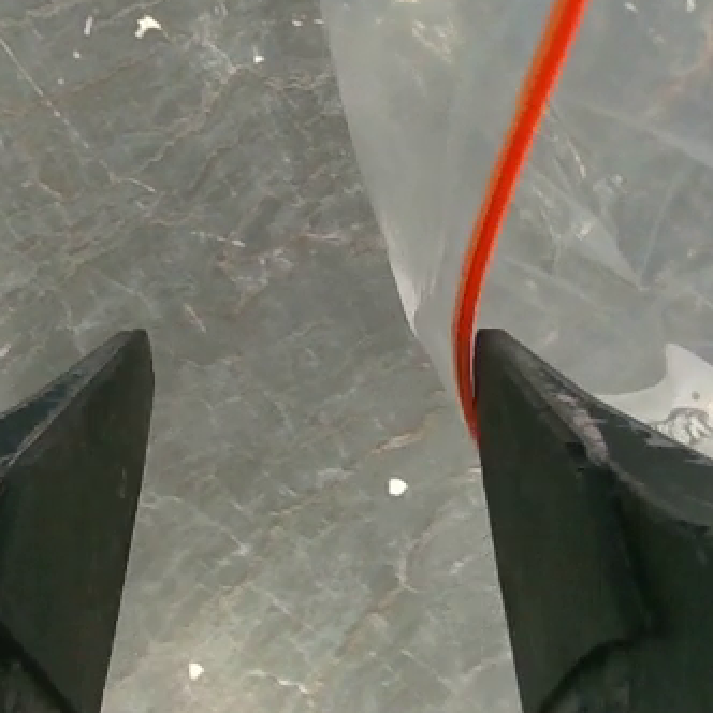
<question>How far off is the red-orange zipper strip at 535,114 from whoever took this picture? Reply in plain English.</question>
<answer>Depth: 39.6cm.</answer>
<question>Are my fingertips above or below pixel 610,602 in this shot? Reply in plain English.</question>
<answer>In the shot, the fingertips are above pixel 610,602.</answer>
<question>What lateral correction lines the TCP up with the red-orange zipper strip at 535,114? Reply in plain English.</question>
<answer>From here, 10.5cm right.</answer>
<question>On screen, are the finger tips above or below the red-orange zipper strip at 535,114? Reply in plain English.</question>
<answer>In the photo, the finger tips are below the red-orange zipper strip at 535,114.</answer>
